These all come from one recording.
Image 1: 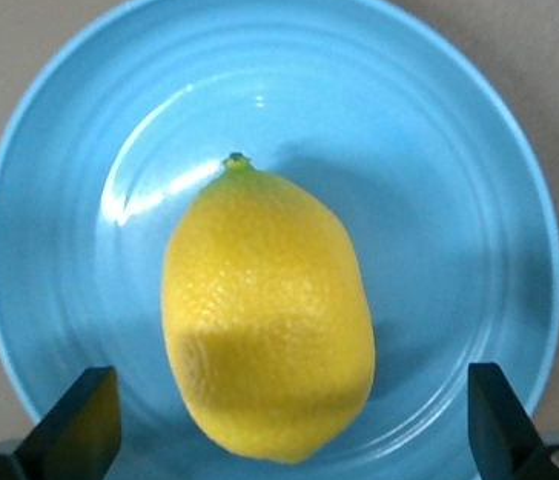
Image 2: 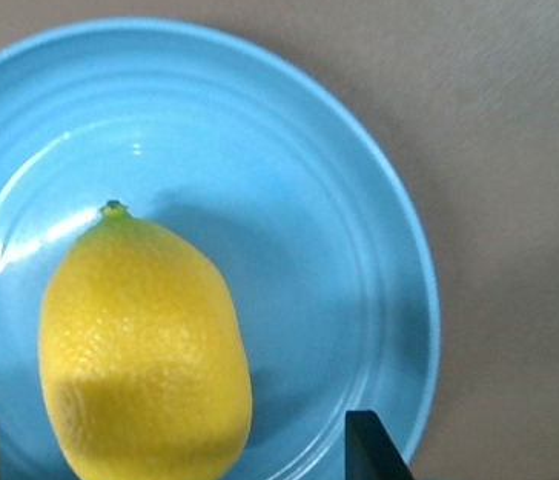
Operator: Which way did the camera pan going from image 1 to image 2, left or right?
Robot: right
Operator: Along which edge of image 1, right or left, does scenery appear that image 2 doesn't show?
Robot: left
